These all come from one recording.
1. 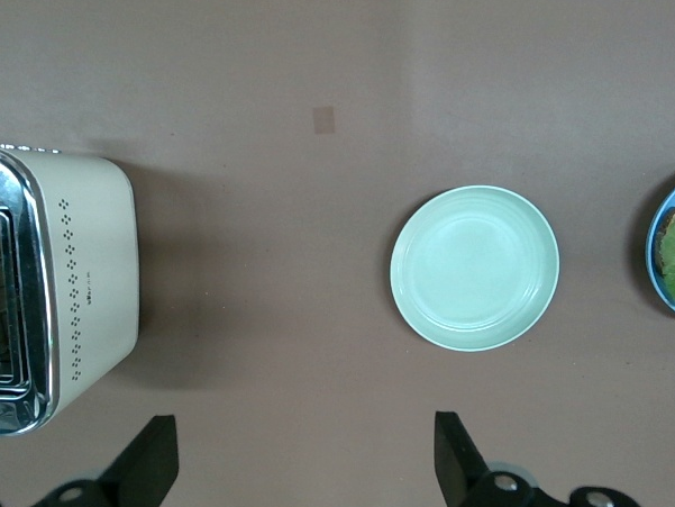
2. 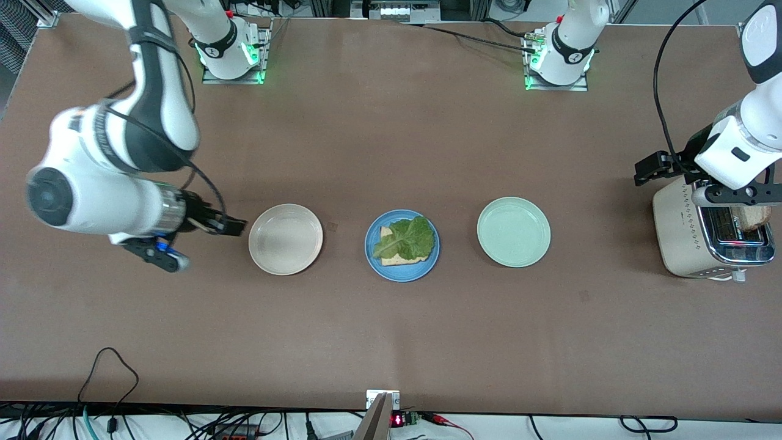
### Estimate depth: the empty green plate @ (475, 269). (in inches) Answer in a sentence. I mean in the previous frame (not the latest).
The distance from the camera to the empty green plate @ (475, 269) comes out to 20.6 inches.

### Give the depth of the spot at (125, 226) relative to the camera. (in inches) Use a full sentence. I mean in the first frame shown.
In camera coordinates, the spot at (125, 226) has a depth of 18.7 inches.

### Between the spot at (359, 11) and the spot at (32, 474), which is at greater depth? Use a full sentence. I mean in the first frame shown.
Between the spot at (359, 11) and the spot at (32, 474), the one lying at greater depth is the spot at (32, 474).

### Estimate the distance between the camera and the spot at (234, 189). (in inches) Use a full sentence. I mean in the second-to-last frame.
In camera coordinates, the spot at (234, 189) has a depth of 20.2 inches.

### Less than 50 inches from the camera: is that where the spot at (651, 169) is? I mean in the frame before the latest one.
Yes

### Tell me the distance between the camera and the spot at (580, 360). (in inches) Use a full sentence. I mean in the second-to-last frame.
The spot at (580, 360) lies at roughly 21.7 inches from the camera.

